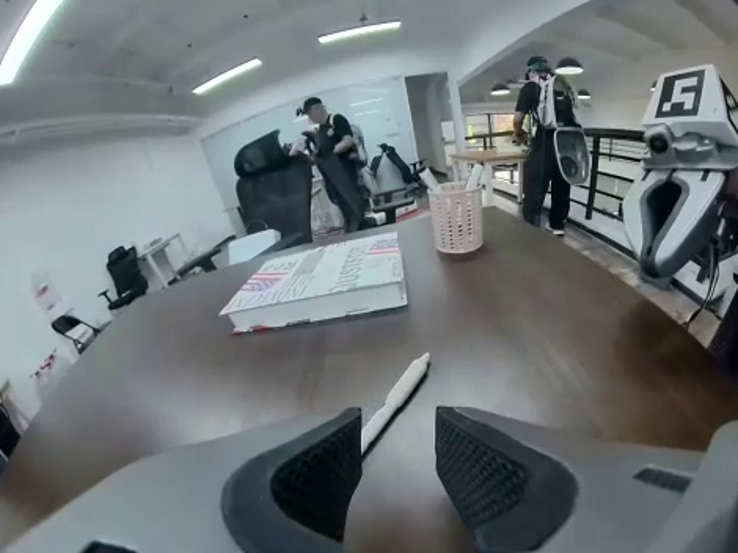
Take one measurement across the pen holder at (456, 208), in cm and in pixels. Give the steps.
True size ~ 7.8 cm
Opposite edges: (432, 218), (481, 218)
Size in the image = 481 - 432 = 49 px
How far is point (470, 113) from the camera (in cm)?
413.1
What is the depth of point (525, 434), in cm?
6.9
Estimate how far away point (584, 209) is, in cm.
227.3
